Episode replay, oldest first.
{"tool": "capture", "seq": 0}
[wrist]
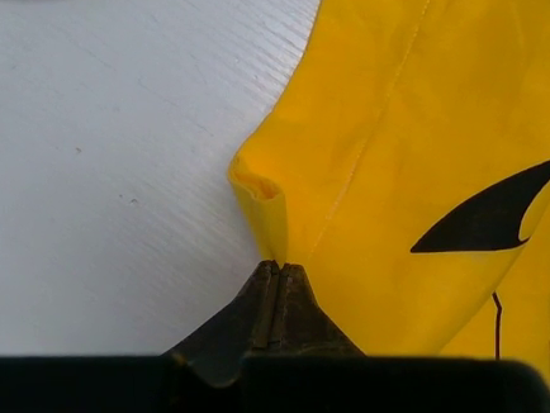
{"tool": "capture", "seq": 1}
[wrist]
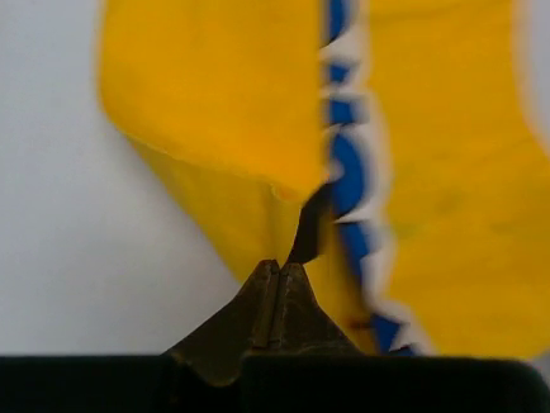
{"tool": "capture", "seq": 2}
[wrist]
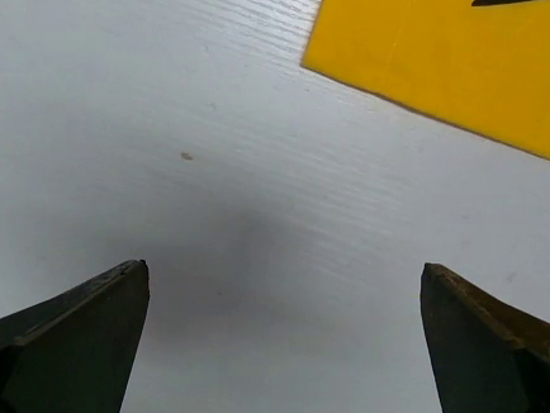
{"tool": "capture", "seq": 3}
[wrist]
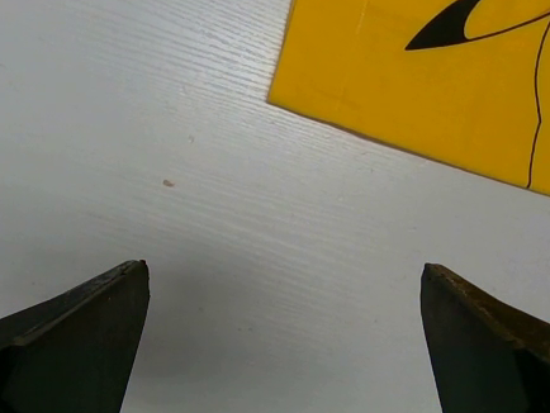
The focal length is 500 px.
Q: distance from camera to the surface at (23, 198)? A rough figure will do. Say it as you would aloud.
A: Twenty-nine centimetres
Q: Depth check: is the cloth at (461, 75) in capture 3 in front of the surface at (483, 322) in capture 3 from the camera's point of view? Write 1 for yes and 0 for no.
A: 0
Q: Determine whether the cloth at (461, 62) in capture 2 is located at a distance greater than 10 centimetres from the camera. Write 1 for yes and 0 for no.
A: 1
